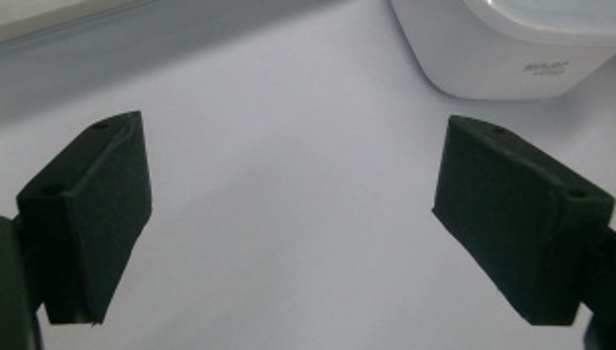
Prompt: Which has the larger depth value, the surface at (594, 213) or the surface at (346, 23)?
Response: The surface at (346, 23).

Prompt: Guess how far the surface at (233, 67) is from the lens. Report lengths in centimeters.
Response: 23.2 cm.

Prompt: Based on this photo, what's the distance between the surface at (346, 23) and the surface at (233, 67)? Report lengths in centimeters.
Response: 8.8 cm.

Prompt: From where the camera is, is the surface at (562, 203) the more distant one compared to the surface at (25, 172)? (yes/no)
Response: No.

Prompt: Please report the distance between the lens and the surface at (269, 332). Report lengths in centimeters.
Response: 17.1 cm.

Prompt: From the surface at (269, 332), how far is the surface at (594, 213)? Report lengths in centimeters.
Response: 12.4 cm.

Prompt: From the viewpoint of this shot, is the surface at (184, 193) under 40 cm away? (yes/no)
Response: Yes.

